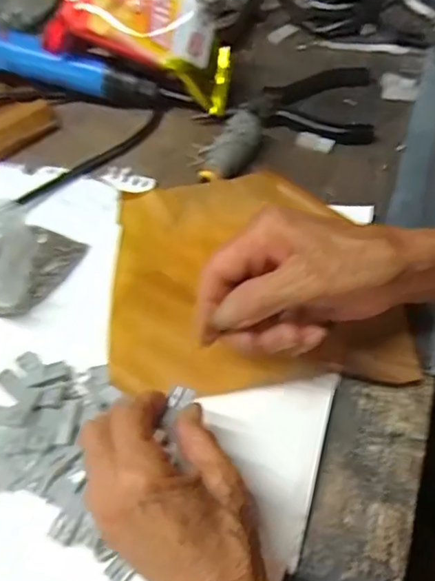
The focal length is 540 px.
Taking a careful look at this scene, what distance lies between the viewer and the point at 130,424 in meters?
0.244

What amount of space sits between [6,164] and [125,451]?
0.350 m

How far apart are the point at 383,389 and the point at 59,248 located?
0.252 metres

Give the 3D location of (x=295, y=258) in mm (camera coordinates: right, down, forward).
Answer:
(40, -14, 275)

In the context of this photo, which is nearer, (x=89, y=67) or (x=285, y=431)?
(x=285, y=431)

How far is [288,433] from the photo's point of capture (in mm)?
311

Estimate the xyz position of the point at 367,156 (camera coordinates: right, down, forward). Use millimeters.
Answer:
(128, -108, 465)

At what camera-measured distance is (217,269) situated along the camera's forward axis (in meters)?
0.294

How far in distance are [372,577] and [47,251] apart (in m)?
0.307

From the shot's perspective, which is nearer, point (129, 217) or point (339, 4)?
point (129, 217)

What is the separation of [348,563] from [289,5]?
526 mm

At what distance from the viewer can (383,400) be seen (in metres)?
0.325

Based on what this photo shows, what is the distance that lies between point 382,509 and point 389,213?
23.2cm

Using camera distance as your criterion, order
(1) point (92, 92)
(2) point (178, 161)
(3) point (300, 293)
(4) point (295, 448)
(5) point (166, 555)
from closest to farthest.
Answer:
(5) point (166, 555) → (3) point (300, 293) → (4) point (295, 448) → (2) point (178, 161) → (1) point (92, 92)

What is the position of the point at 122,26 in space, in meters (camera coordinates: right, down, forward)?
(-0.076, -0.212, 0.492)

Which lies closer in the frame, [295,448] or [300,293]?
[300,293]

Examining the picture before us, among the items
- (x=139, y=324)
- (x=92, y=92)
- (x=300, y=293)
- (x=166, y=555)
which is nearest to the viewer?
(x=166, y=555)

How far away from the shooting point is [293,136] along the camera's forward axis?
48.5 cm

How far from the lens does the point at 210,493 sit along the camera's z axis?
231mm

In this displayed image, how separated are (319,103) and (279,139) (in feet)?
0.161

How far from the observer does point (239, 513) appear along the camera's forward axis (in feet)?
0.748

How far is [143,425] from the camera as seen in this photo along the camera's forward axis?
246mm

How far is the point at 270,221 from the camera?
0.280m
